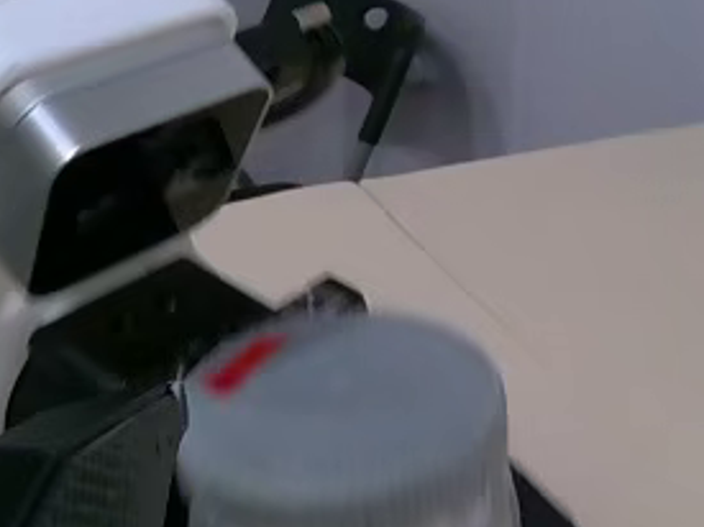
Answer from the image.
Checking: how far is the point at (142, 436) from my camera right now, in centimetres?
It's 9 centimetres away.
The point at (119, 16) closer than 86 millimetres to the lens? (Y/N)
N
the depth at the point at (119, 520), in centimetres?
9 centimetres from the camera.
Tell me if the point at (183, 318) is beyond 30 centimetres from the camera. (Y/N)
N
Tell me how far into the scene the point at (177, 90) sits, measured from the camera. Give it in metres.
I'd estimate 0.15 metres.
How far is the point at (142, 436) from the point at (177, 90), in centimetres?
Approximately 7 centimetres.
